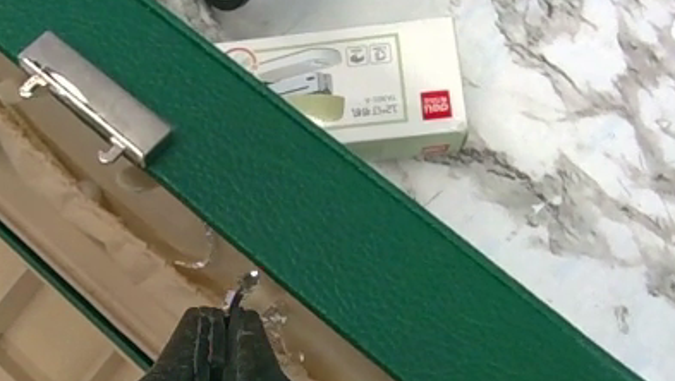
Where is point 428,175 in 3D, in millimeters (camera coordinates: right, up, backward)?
(42, 6, -361)

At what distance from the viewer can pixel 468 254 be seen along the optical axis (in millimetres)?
135

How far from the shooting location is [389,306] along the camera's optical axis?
0.425ft

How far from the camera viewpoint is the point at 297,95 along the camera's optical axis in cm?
33.3

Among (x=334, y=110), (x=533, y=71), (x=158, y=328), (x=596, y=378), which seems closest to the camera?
(x=596, y=378)

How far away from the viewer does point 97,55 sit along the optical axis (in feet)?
0.456

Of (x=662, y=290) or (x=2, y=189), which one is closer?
(x=2, y=189)

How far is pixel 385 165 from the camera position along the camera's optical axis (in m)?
0.361

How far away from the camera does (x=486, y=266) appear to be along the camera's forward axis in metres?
0.135

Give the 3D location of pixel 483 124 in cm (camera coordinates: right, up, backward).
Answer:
(6.8, 3.1, -36.6)

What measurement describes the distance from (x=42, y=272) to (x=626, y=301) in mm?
256

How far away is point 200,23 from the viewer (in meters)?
0.378

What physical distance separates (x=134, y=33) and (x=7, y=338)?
0.697 feet

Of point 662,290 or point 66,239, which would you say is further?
point 662,290

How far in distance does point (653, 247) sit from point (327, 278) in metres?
0.265

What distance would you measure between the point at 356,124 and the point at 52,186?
0.134 metres

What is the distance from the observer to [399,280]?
5.18 inches

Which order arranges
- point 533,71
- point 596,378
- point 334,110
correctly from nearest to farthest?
point 596,378 < point 334,110 < point 533,71

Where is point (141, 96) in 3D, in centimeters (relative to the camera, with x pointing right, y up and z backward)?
(-3.7, 1.7, -13.7)

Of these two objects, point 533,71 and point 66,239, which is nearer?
point 66,239

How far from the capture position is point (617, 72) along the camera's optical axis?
371 millimetres

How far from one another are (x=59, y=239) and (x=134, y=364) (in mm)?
60

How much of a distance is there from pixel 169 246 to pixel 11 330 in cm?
11.1
